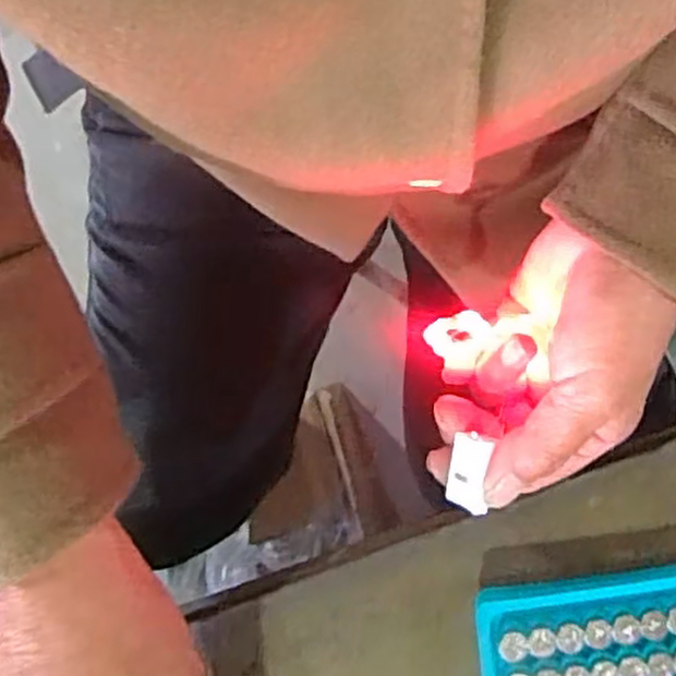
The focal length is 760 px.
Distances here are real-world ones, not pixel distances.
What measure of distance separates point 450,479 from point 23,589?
0.150m

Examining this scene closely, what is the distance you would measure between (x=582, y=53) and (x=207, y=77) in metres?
0.110

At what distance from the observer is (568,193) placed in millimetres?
282

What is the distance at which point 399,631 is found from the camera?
350 millimetres

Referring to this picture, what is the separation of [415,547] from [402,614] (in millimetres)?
27

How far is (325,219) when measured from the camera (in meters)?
0.397

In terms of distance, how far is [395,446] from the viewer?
1002 mm

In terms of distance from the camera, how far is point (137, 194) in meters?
0.440

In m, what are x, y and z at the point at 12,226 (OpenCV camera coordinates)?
(-0.123, -0.046, 0.310)

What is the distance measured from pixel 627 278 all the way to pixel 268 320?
24.4 cm

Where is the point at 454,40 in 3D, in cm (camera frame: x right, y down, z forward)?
(3.5, -8.9, 21.4)

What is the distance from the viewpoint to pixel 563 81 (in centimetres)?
21.5

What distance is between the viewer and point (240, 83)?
22.5cm

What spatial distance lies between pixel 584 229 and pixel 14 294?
21.2 cm

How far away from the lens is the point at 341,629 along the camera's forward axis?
0.353 metres

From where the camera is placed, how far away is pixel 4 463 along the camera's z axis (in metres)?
0.289

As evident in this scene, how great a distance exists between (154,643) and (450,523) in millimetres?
123

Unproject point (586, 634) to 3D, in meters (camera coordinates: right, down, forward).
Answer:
(0.102, 0.116, 0.321)
